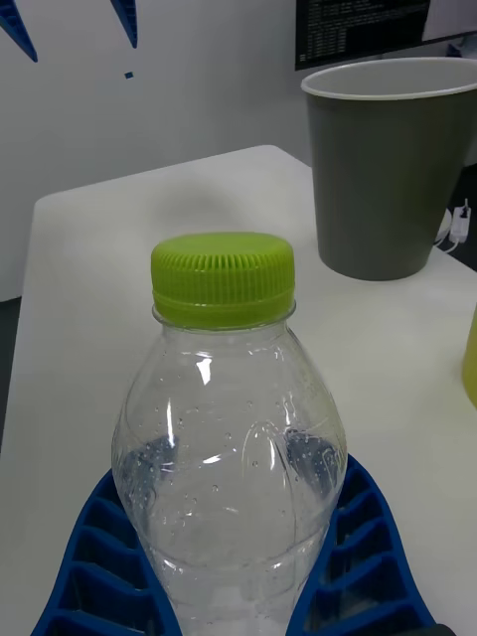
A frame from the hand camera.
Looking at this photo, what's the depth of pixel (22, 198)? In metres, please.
~1.651 m.
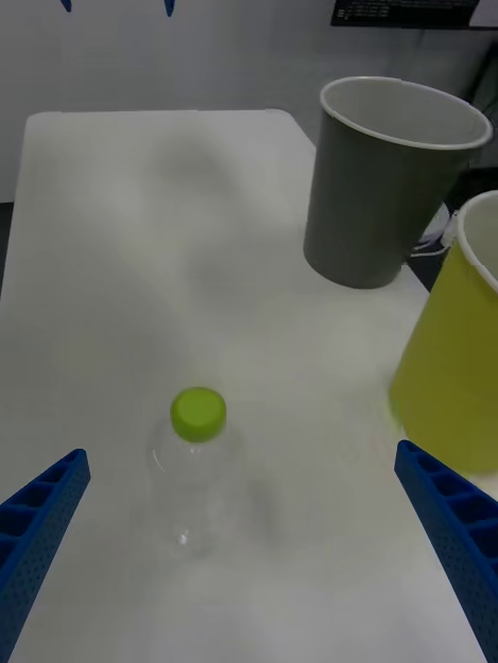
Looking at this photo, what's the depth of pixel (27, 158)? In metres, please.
~0.774 m.
